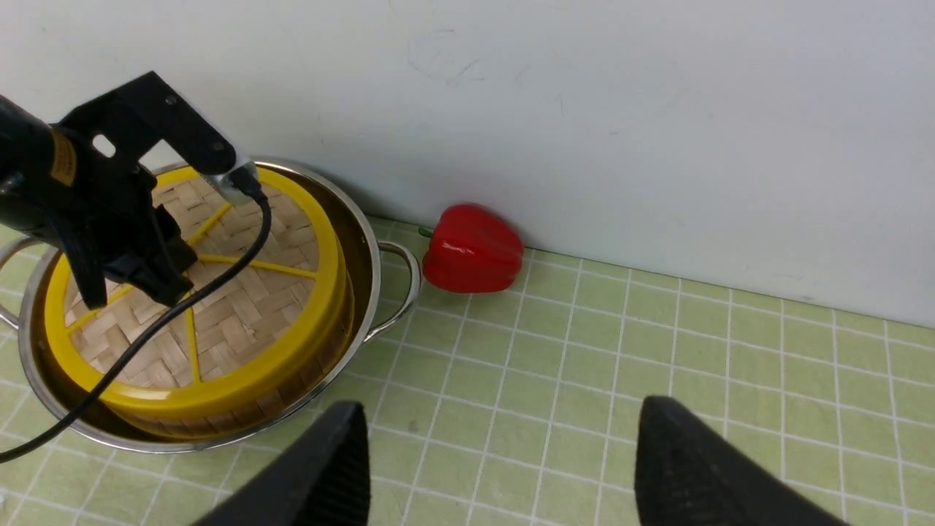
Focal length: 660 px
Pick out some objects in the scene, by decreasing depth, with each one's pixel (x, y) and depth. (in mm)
red bell pepper: [471, 249]; 579 mm
metal pan: [52, 387]; 490 mm
yellow woven basket: [251, 349]; 489 mm

